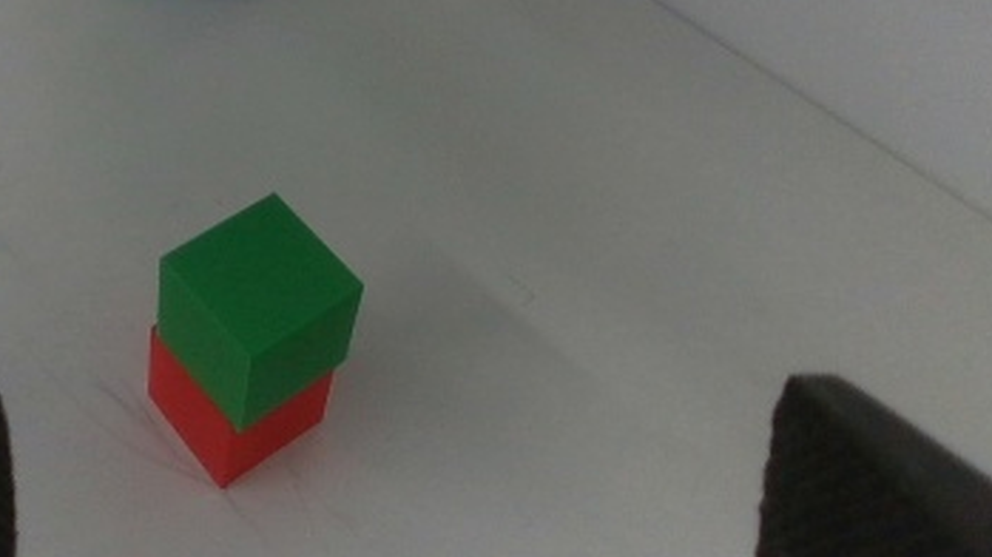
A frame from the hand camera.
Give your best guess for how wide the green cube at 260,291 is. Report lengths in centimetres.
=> 6.7
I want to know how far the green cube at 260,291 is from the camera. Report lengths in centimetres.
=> 42.6
